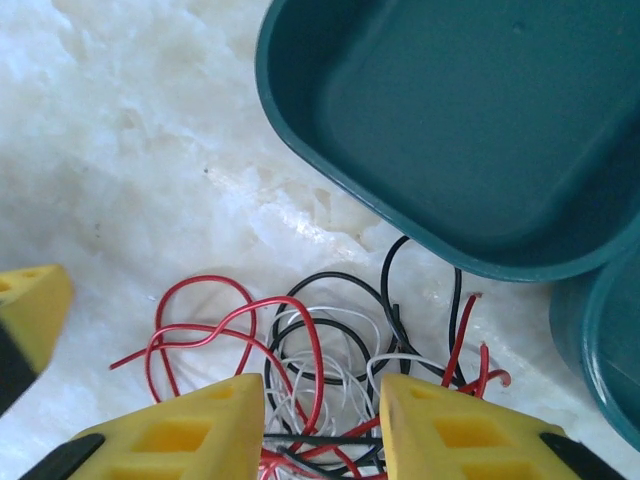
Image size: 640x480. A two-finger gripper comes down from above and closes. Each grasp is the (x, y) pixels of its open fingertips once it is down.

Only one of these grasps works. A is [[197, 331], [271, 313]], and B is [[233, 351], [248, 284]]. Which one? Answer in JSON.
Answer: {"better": "B", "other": "too_narrow"}

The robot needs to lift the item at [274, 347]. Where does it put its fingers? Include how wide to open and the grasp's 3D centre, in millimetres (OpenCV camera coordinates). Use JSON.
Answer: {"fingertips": [[230, 360], [242, 279]], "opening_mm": 47, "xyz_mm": [-48, 43, 225]}

